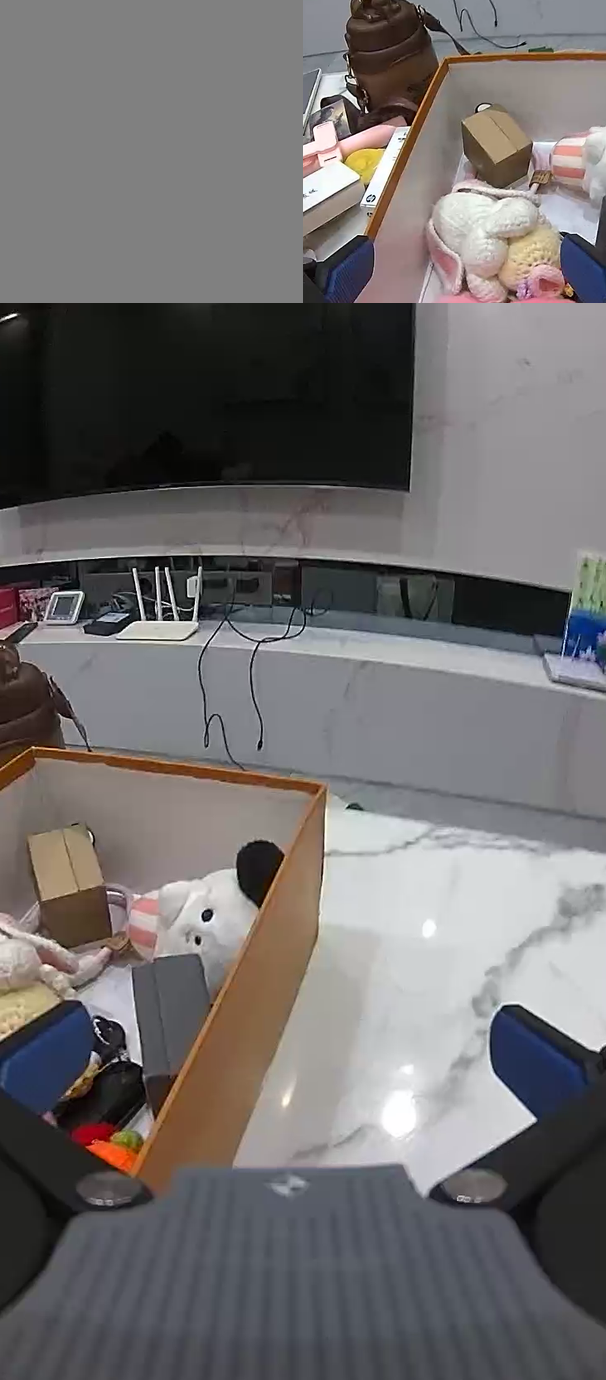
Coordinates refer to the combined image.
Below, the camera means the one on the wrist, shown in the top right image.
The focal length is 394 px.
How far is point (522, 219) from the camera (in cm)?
26.6
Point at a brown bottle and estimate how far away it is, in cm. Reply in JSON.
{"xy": [385, 49], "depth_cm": 43.5}
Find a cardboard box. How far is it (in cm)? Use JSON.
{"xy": [497, 146], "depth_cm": 35.2}
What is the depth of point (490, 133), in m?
0.36
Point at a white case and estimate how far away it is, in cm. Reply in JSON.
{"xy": [314, 196], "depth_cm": 36.3}
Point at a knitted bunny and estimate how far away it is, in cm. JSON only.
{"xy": [488, 234], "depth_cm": 26.8}
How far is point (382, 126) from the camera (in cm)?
46.4
